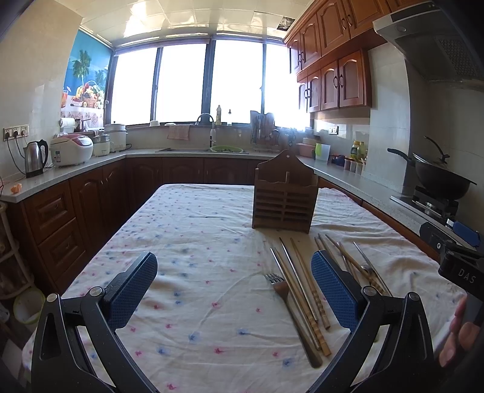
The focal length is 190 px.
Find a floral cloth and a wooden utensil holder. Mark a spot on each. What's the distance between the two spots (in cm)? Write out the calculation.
Floral cloth: pixel (210, 326), depth ≈ 18.4 cm
Wooden utensil holder: pixel (286, 189), depth ≈ 39.6 cm
Offset in the image plane ≈ 22.5 cm
Depth offset = 39.6 − 18.4 = 21.2 cm
Straight-line distance = √(offset in the image plane² + depth offset²) = √(22.5² + 21.2²) = 30.9 cm
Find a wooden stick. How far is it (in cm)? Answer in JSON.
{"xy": [315, 329], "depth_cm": 17.3}
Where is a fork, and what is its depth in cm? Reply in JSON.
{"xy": [279, 284], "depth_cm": 25.1}
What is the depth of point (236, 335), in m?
0.174
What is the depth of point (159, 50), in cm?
167.6
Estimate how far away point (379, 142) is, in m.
0.803
